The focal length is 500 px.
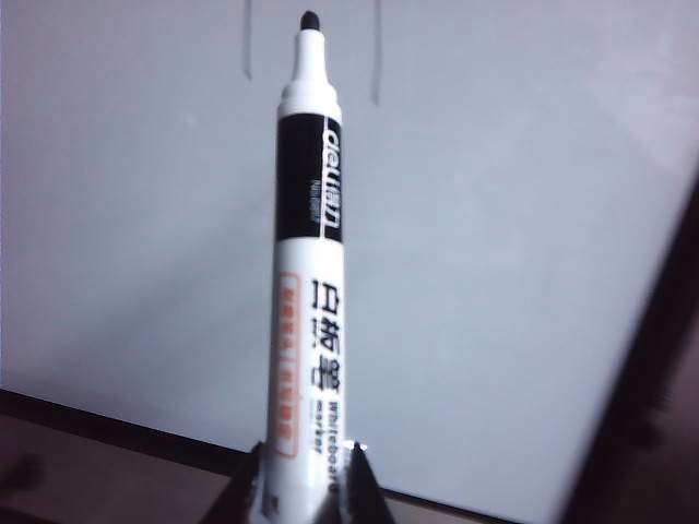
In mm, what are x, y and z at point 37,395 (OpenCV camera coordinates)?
(-456, 194, 714)

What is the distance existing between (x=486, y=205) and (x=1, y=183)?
527 mm

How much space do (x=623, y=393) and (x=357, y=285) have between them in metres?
0.258

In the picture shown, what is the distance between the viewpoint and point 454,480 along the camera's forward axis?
0.567m

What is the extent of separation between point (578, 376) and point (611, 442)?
0.083m

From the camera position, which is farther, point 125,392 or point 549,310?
point 125,392

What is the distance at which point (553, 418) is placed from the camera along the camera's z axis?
1.605 ft

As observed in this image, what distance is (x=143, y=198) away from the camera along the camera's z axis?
0.505 metres

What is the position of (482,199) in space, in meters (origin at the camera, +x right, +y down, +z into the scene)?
(0.103, -0.050, 0.403)

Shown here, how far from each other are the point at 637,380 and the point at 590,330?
6.1 centimetres

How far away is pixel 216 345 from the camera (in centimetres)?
56.9

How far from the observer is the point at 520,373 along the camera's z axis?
47.4cm

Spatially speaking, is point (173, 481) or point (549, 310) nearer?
point (549, 310)

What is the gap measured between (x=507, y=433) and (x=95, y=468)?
1.648 feet

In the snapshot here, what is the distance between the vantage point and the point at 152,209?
1.671 feet

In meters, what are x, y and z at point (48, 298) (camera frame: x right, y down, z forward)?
(-0.381, 0.047, 0.619)

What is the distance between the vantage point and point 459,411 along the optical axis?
515 millimetres

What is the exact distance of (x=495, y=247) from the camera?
41.9 centimetres

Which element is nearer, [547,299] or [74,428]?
[547,299]

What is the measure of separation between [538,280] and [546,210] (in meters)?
0.064

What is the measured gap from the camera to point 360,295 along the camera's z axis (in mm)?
479
